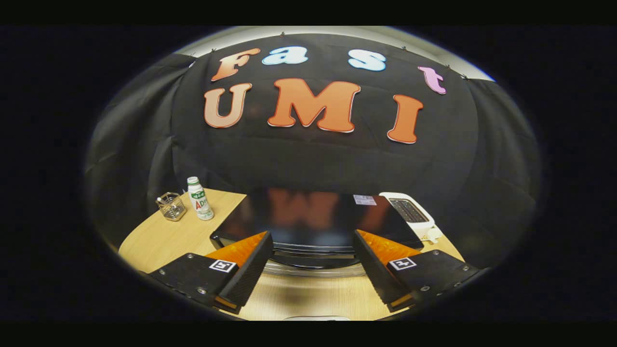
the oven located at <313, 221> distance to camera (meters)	0.261
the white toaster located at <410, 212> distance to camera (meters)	0.385
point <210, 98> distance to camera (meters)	0.669
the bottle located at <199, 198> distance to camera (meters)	0.404
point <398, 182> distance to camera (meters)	0.761
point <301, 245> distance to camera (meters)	0.201
